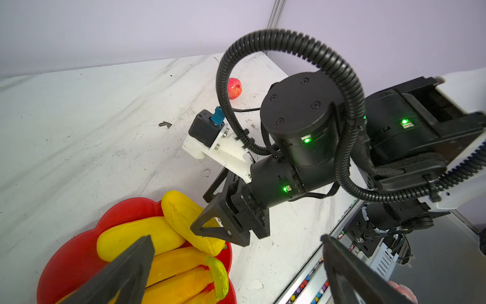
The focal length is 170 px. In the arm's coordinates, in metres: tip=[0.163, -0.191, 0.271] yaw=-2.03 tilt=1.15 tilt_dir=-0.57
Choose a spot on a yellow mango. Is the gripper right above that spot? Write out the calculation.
Yellow mango: at (117, 239)
Going straight down, the gripper lands at: (205, 277)
Offset right in the picture ≈ -0.129 m
Offset up in the picture ≈ 0.041 m
Picture right, in the arm's axes = (cos(yaw), sin(yaw)) = (cos(-2.03), sin(-2.03)) = (-0.443, -0.896)
Picture up, in the arm's axes = (-sin(yaw), cos(yaw)) = (0.896, -0.443)
Move = offset right × picture right + offset up × picture up = -0.129 × (-0.443, -0.896) + 0.041 × (0.896, -0.443) = (0.094, 0.097) m
Goal = tip + move = (0.163, -0.191) + (0.094, 0.097) = (0.257, -0.094) m
Distance to move = √(0.094² + 0.097²) = 0.135 m
Lined up (within 0.02 m)? 0.135 ≥ 0.02, so no
